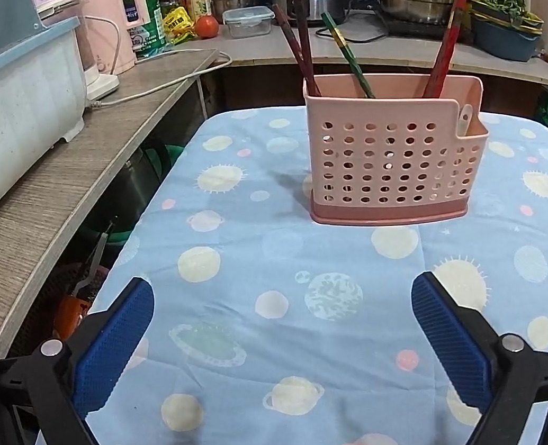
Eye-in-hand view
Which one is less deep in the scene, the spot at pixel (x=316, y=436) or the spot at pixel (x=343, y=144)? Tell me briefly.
Should be the spot at pixel (x=316, y=436).
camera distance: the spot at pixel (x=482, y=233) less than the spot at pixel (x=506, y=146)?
yep
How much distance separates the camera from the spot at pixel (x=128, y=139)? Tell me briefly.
It's about 40.4 centimetres away.
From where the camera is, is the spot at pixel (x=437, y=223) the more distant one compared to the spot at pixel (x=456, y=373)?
yep
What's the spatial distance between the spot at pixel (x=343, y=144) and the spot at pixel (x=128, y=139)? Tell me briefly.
29.3 centimetres
